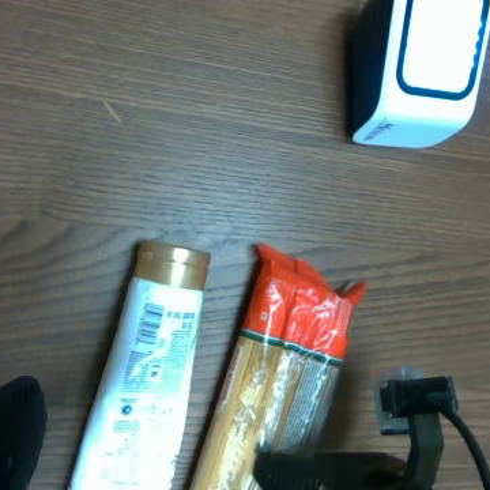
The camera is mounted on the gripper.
What's the hand-relative offset to the tube at pixel <132, 434>, in metres? -> 0.090 m left, 0.163 m down, 0.131 m forward
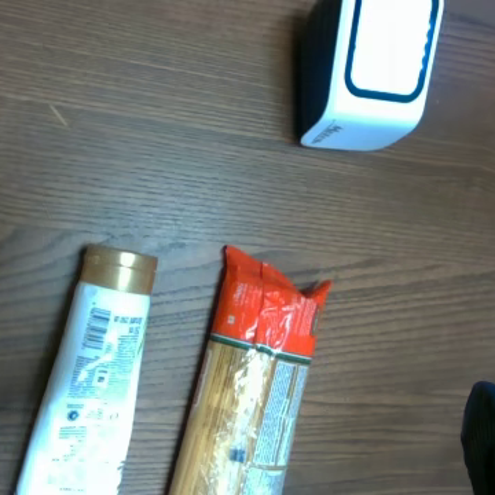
What's the hand-relative offset to the tube at pixel <79, 440>, in metres? -> 0.090 m left, 0.163 m down, 0.131 m forward
